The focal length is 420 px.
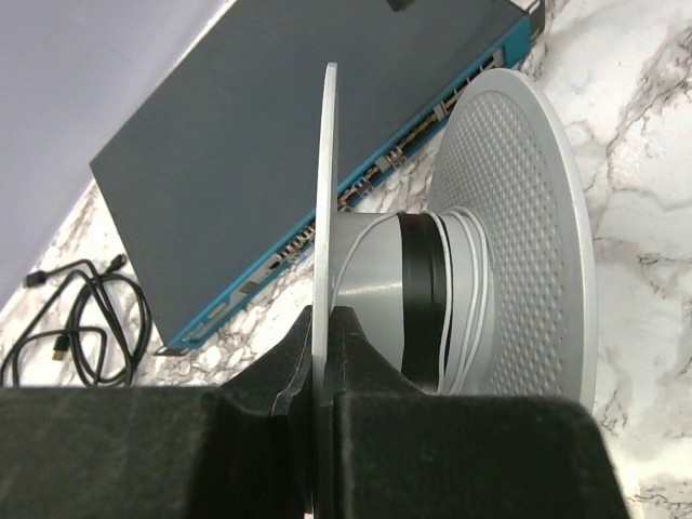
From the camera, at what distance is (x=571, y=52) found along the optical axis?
1.178 ft

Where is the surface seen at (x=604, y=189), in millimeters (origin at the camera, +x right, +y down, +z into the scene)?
(199, -58, 327)

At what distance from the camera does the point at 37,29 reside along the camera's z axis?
1.541ft

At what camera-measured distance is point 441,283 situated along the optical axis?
0.507 ft

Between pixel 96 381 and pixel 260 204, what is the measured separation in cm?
30.4

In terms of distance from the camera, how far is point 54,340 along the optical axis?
1.860 ft

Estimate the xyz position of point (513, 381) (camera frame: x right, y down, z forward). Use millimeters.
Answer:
(54, 38, 138)

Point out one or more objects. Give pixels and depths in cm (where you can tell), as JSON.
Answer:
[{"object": "white spool", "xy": [519, 216], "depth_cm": 13.6}, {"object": "very thin white cable", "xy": [474, 289]}]

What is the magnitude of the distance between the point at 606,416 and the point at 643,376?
3.8 cm

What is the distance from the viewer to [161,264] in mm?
451

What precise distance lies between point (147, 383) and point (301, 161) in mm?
310

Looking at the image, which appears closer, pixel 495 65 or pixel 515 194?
pixel 515 194

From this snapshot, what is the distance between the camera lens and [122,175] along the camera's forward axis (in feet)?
1.673

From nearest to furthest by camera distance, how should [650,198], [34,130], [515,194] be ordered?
[515,194]
[650,198]
[34,130]

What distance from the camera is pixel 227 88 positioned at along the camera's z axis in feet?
1.523

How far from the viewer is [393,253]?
0.156 metres

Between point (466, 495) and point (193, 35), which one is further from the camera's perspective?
point (193, 35)

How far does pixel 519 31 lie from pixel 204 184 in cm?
32.9
